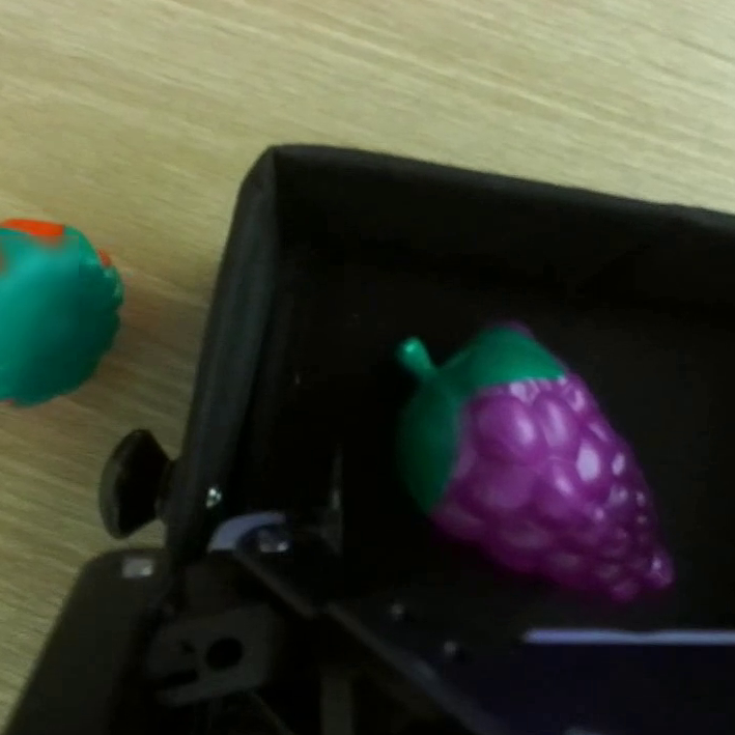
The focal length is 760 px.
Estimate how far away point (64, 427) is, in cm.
19.7
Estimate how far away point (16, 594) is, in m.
0.193
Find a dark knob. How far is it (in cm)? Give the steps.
Pixel: (136, 473)
Endpoints: (116, 537), (149, 431)
Apparent span = √((149 - 116)² + (537 - 431)²) = 111 px
Actual span ≈ 2.4 cm
Depth = focal length · actual span / apparent span = 760 · 2.4 / 111 = 16.4 cm
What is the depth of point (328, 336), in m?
0.202
